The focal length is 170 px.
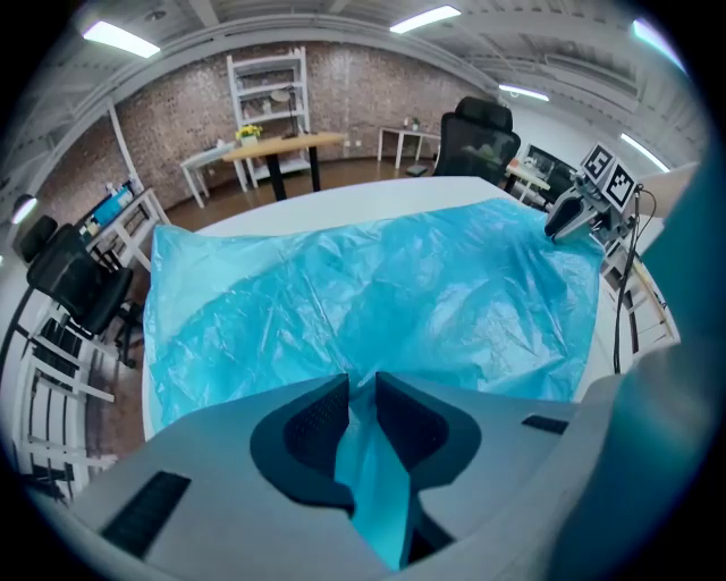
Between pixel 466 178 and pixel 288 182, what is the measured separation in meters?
2.766

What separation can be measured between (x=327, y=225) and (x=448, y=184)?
0.342 meters

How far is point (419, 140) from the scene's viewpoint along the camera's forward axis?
3.225m

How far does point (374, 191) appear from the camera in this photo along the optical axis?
29.9cm

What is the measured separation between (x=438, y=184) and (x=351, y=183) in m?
2.392

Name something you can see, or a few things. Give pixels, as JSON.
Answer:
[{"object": "blue bag", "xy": [374, 284]}]

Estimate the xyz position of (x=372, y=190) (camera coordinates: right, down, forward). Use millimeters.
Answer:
(26, -185, 302)

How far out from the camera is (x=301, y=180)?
2.381 m

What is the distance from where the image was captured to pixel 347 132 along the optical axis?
269.1 cm

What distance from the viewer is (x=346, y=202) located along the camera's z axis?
0.874ft

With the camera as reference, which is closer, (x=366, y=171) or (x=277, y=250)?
(x=277, y=250)

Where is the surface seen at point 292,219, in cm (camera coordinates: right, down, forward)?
(-9.8, -9.9, 23.2)

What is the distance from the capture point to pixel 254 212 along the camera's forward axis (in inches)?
9.72

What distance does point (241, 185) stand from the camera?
2.368m

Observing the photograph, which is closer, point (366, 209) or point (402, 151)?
point (366, 209)

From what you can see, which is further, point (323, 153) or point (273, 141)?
point (323, 153)

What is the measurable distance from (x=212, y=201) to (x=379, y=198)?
3212mm

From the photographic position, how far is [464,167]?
0.879 meters
